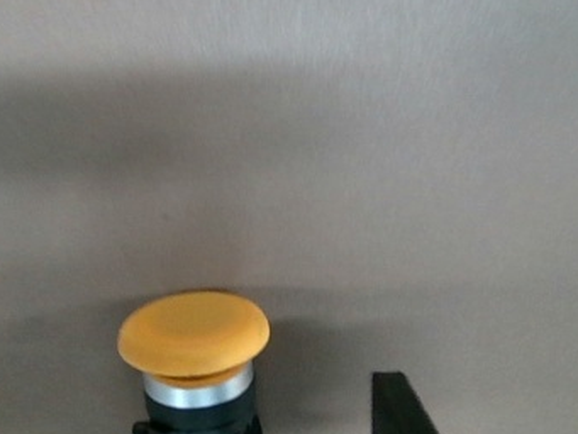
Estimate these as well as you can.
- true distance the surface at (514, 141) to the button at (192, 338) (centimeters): 10.2
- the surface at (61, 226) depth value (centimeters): 17.8
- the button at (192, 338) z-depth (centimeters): 17.0
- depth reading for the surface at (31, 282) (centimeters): 18.1
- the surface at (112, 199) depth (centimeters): 17.8
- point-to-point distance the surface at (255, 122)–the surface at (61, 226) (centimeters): 6.1
